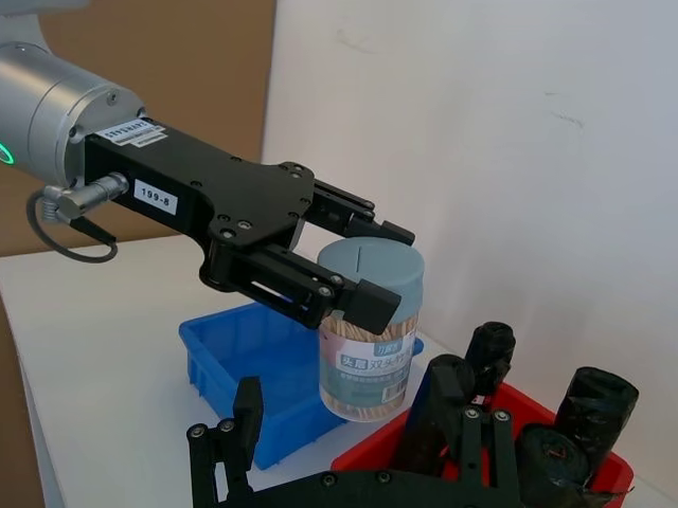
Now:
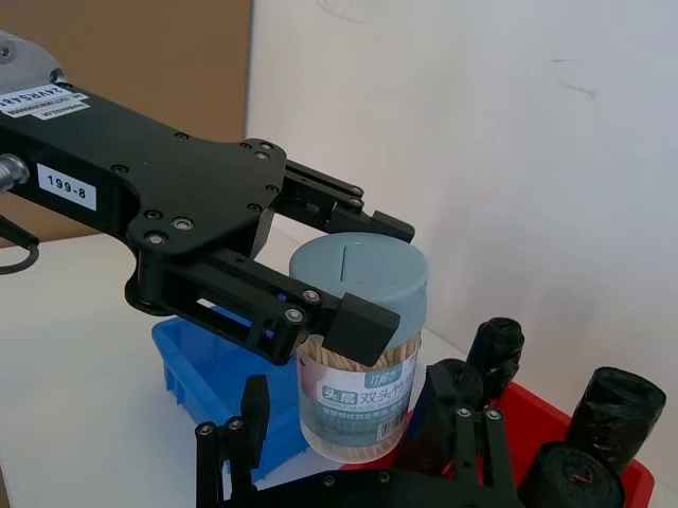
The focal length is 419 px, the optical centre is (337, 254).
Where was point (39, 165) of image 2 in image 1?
[136, 180]
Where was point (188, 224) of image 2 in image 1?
[247, 225]
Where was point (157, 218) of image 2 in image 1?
[226, 220]
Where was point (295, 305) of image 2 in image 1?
[325, 284]
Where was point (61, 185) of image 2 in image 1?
[151, 195]
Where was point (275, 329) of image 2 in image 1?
[309, 304]
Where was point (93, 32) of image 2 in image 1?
[130, 58]
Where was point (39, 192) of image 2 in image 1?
[133, 200]
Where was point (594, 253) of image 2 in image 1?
[583, 267]
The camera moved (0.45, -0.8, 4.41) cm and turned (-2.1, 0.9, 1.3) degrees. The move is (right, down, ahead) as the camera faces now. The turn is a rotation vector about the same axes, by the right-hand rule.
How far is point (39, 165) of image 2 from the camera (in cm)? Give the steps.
Match in image 1: (136, 180)
Lens distortion: small
Corrected for the turn = (136, 180) rotated by (2.1, -0.9, -1.3) degrees = (125, 168)
Shift in x = 125 - 39 = 86 px
Pixels from centre = 125 - 337 = -212 px
Depth = (focal length * move right - pixels from centre * move ahead) / shift = (419 * 0.45 - (-212) * 4.41) / 86 = (188.55 - (-934.92)) / 86 = 1123.47 / 86 = 13.1 cm
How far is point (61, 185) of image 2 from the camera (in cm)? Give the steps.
Match in image 1: (151, 195)
Lens distortion: small
Corrected for the turn = (151, 195) rotated by (2.1, -0.9, -1.3) degrees = (140, 183)
Shift in x = 140 - 61 = 79 px
Pixels from centre = 140 - 337 = -197 px
Depth = (focal length * move right - pixels from centre * move ahead) / shift = (419 * 0.45 - (-197) * 4.41) / 79 = (188.55 - (-868.77)) / 79 = 1057.32 / 79 = 13.4 cm
